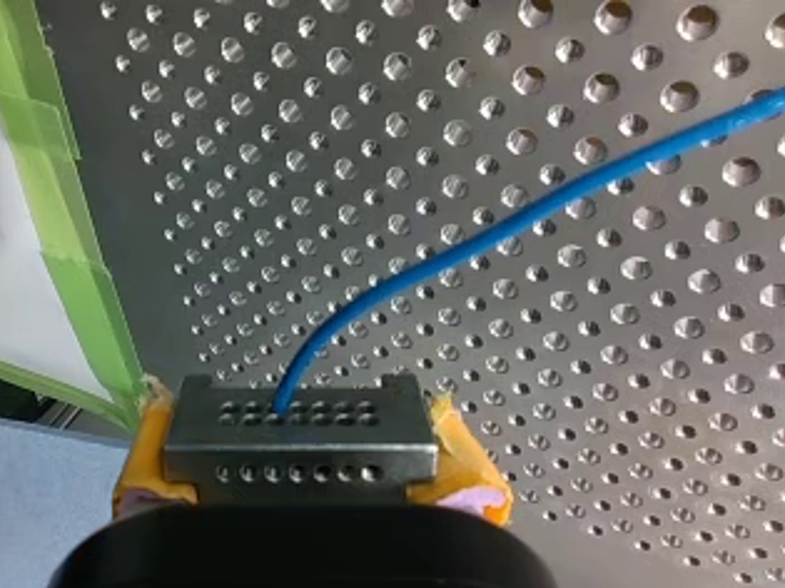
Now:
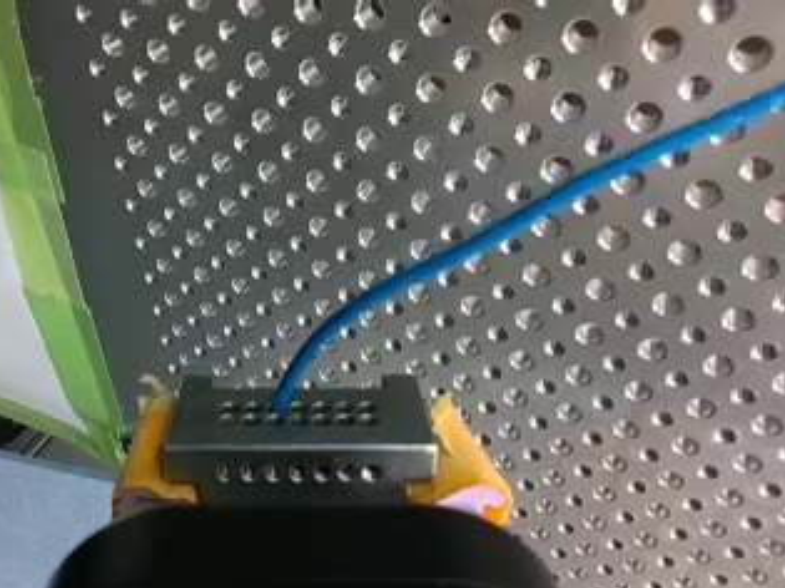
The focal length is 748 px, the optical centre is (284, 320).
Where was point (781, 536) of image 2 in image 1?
out of view
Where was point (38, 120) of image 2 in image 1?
[50, 76]
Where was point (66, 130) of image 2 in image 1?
[79, 85]
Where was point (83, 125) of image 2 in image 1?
[97, 79]
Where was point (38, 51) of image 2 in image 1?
out of view
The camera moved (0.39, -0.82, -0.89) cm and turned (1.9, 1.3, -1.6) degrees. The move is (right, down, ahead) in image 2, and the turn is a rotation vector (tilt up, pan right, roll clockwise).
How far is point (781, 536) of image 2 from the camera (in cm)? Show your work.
In image 1: out of view, so can't triangulate
Estimated depth ≈ 27.6 cm
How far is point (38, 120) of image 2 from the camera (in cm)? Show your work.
In image 1: (50, 76)
Lens distortion: small
Corrected for the turn = (50, 76) rotated by (-1.9, -1.3, 1.6) degrees = (40, 95)
Parallax in y = 95 − 120 = -25 px
Pixels from centre = 95 − 320 = -225 px
Depth = (focal length × move down − pixels from centre × move ahead) ÷ parallax = (748 × (-0.82) − (-225) × (-0.89)) ÷ (-25) = (-613.36 − 200.25) ÷ (-25) = -813.61 ÷ (-25) = 32.5 cm
